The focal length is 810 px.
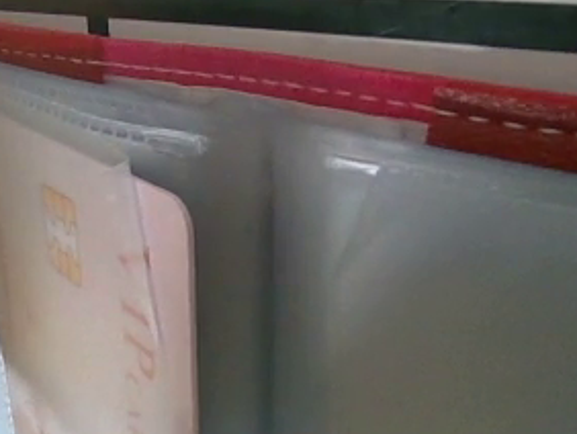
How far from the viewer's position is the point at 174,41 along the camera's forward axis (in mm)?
96

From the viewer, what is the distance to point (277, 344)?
90mm

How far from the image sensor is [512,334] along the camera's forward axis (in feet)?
0.245

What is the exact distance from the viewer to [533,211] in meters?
0.072

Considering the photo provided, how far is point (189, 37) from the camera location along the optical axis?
3.74 inches

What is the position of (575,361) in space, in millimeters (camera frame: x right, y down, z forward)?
(24, 12, 72)

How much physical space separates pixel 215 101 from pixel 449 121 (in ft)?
0.085

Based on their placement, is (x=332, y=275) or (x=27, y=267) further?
(x=27, y=267)

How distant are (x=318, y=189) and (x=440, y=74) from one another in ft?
0.051

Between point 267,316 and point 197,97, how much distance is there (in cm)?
2.6

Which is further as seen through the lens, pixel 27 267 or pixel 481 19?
pixel 27 267

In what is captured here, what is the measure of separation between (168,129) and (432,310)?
0.107ft

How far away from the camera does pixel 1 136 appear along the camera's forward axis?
0.346 ft

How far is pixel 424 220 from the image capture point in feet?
0.252

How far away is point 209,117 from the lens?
8.6 centimetres

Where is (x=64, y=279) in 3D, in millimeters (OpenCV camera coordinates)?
(-29, 8, 100)

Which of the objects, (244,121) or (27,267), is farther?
(27,267)

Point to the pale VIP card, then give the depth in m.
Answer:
(103, 355), 0.097 m
